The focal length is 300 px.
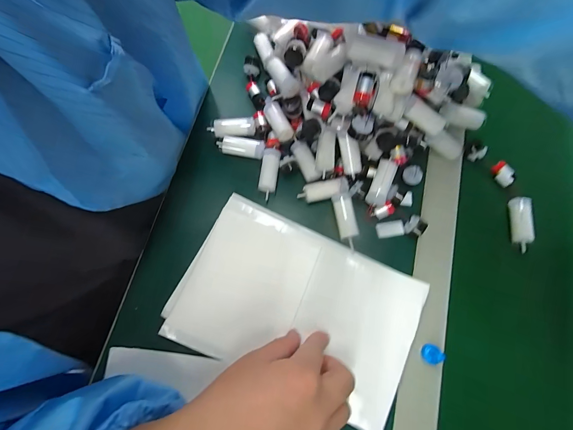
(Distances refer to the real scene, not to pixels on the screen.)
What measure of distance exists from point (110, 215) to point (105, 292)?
0.293 ft

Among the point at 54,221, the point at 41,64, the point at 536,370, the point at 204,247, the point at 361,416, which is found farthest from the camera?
the point at 536,370

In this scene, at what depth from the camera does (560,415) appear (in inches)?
18.48

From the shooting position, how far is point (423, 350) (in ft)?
1.005

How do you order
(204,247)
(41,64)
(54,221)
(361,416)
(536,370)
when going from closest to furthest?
(41,64) → (54,221) → (361,416) → (204,247) → (536,370)

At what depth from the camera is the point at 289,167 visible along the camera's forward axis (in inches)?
13.63

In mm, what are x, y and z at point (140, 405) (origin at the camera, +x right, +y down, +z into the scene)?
(-113, 147, 232)

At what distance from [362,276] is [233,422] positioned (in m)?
0.186

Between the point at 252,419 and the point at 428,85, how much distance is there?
12.24 inches

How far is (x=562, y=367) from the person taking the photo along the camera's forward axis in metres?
0.494

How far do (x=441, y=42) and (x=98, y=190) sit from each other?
0.276m

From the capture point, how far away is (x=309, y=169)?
34.5cm

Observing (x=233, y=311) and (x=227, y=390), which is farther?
(x=233, y=311)

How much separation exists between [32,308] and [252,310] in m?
0.181

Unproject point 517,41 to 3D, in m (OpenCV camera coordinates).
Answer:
(0.133, -0.100, 0.173)

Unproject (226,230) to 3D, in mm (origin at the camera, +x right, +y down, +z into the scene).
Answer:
(-69, 17, 341)

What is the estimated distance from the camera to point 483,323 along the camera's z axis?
0.554 metres

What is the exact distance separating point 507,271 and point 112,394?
24.92 inches

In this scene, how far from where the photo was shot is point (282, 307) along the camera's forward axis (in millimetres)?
318

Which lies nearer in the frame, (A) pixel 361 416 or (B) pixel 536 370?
(A) pixel 361 416

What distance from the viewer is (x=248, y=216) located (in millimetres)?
342

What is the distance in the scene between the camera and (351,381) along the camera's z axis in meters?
0.254

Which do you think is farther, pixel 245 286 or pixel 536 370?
pixel 536 370
